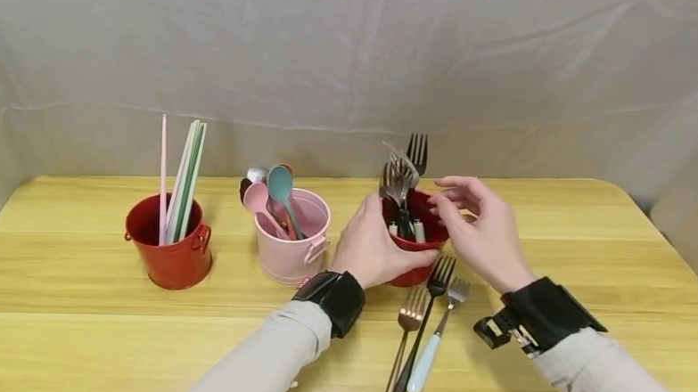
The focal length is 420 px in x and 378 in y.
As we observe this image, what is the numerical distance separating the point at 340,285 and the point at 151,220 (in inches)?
10.35

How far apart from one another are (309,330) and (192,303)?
21.2cm

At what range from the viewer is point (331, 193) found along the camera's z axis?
0.735 m

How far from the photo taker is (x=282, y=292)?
0.580 meters

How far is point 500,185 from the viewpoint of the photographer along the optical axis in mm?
773

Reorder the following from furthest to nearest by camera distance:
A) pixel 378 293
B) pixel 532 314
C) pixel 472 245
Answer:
1. pixel 378 293
2. pixel 472 245
3. pixel 532 314

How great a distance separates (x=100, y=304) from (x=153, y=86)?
325 millimetres

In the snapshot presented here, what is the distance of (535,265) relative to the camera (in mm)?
678

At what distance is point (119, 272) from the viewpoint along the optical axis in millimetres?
558

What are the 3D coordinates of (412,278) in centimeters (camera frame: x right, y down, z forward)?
(8.1, 12.0, 60.9)

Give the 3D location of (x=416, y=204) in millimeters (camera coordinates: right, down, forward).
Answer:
(85, 11, 585)

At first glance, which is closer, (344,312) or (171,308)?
(344,312)

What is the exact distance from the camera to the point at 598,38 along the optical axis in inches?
21.49

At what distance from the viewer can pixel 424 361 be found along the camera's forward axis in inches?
21.14

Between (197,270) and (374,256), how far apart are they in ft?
0.775

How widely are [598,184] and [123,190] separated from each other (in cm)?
78.7

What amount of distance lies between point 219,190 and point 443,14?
43.1cm

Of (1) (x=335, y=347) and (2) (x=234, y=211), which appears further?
(2) (x=234, y=211)

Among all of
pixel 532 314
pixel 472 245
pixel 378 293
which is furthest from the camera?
pixel 378 293

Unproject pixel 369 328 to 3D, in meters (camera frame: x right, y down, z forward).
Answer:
(0.022, 0.181, 0.558)

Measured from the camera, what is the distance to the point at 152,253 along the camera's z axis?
0.508m

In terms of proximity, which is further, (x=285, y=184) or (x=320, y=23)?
(x=285, y=184)

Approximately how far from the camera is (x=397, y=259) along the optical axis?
0.511 meters
